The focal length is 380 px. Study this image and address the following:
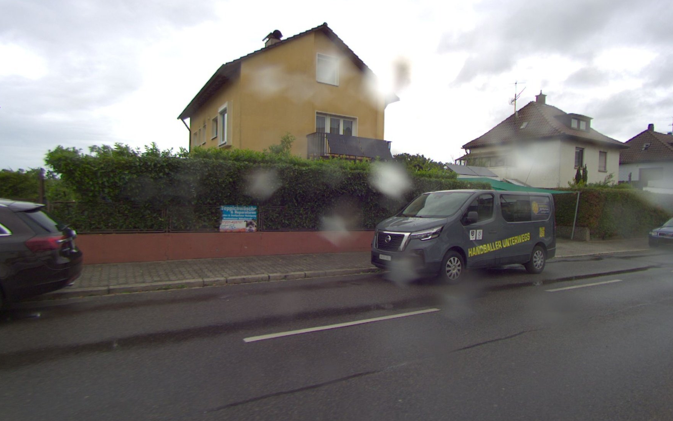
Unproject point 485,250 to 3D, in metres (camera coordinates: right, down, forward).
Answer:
(3.28, 0.84, 8.33)

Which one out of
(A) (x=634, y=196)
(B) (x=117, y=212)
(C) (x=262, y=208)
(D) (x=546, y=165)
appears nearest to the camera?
(B) (x=117, y=212)

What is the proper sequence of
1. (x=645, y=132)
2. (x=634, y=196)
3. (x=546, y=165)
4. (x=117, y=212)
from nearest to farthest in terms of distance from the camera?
(x=117, y=212), (x=634, y=196), (x=546, y=165), (x=645, y=132)

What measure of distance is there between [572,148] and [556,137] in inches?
81.7

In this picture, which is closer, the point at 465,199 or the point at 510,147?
the point at 465,199

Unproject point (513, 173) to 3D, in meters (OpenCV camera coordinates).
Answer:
(14.14, -2.87, 30.34)

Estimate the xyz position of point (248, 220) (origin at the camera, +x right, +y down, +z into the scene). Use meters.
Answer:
(-2.26, 0.25, 9.64)

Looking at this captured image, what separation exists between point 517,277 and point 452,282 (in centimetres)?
173

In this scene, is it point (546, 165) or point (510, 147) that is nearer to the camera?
point (546, 165)

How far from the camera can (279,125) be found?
1709 cm

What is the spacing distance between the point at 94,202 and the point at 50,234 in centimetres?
343

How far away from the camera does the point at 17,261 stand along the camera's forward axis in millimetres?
4600

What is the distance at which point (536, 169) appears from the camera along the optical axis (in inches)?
1135

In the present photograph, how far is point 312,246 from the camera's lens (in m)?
10.7

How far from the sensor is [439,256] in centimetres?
756

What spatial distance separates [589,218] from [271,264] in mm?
17001

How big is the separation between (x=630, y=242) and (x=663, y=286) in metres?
12.0

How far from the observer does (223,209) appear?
949 cm

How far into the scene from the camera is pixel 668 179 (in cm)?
3950

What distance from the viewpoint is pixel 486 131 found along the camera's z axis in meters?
33.3

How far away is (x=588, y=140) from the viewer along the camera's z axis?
29509 mm

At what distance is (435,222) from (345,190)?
3.93 meters

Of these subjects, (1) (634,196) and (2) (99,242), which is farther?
(1) (634,196)
